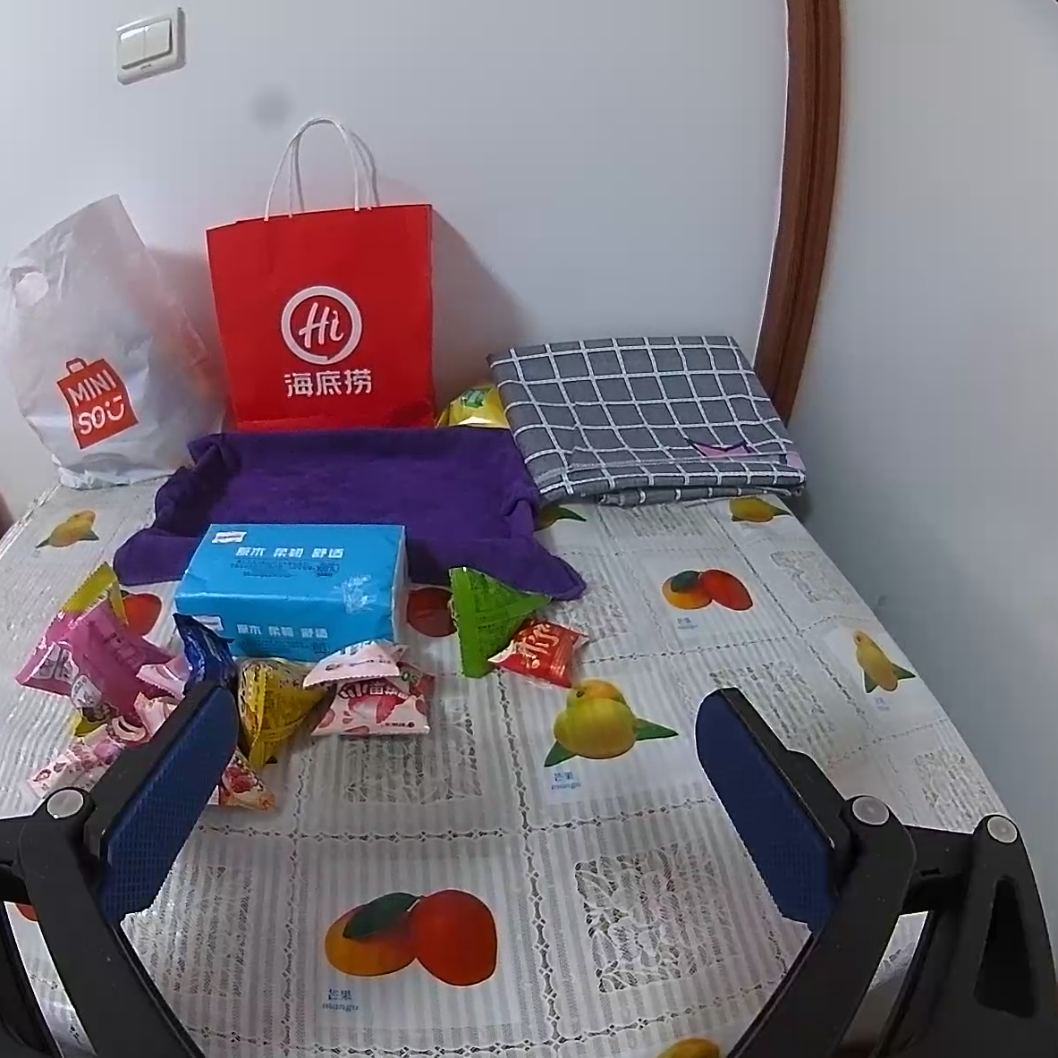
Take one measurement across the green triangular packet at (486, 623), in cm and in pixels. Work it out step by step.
Physical size ≈ 6.6 cm
Edges: (467, 676), (501, 582)
Size in the image = √((501 − 467)² + (676 − 582)²) = 100 px
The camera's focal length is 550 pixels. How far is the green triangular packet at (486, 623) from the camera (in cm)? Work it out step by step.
Depth = focal length × physical size ÷ size in the image = 550 × 6.6 ÷ 100 = 36.3 cm
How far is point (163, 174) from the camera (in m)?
0.473
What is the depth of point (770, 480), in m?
0.546
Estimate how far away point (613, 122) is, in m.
0.489
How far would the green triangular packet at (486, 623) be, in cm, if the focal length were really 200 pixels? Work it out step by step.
Depth = focal length × physical size ÷ size in the image = 200 × 6.6 ÷ 100 = 13.2 cm
